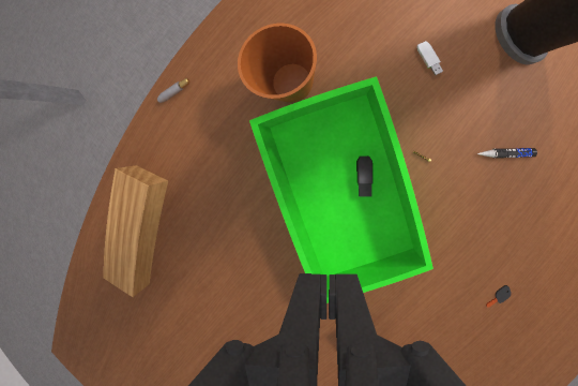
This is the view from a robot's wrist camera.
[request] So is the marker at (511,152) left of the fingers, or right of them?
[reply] Right
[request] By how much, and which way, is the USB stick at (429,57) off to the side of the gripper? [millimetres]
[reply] Right by 125 millimetres
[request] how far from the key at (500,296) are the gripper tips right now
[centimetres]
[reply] 38.4 centimetres
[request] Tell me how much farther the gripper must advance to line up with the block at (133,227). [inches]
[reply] 7.7 inches
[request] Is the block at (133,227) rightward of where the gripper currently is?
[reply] No
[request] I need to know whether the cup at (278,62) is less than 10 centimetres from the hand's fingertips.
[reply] No
